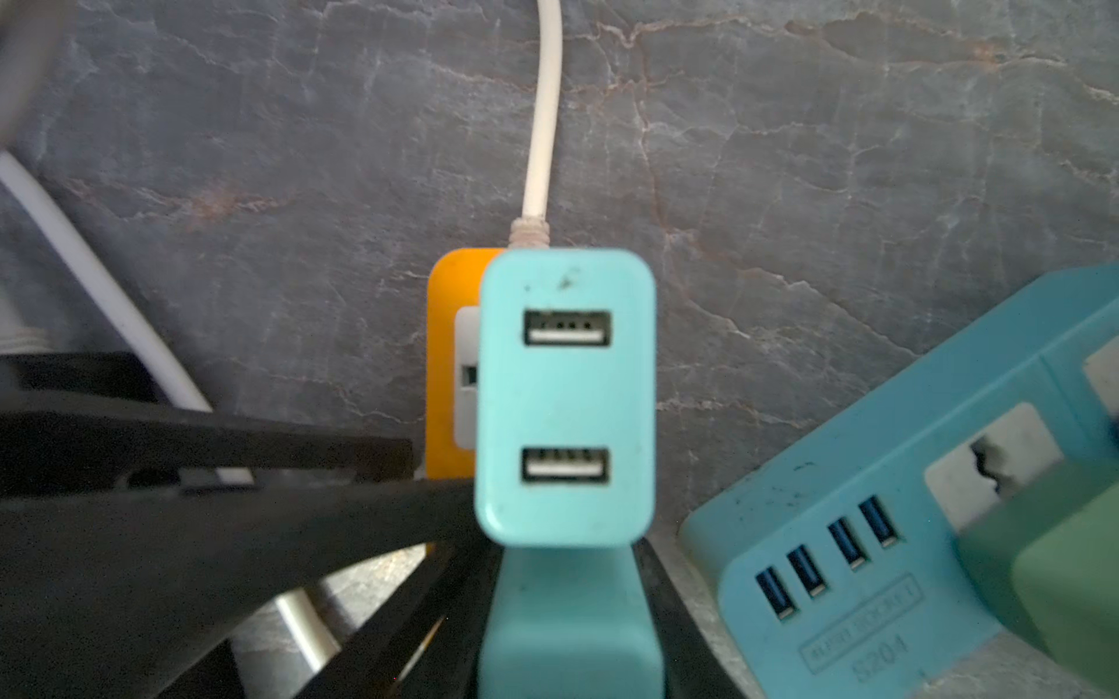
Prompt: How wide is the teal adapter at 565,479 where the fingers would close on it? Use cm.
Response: 2.5

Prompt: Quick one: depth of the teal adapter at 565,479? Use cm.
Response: 5.6

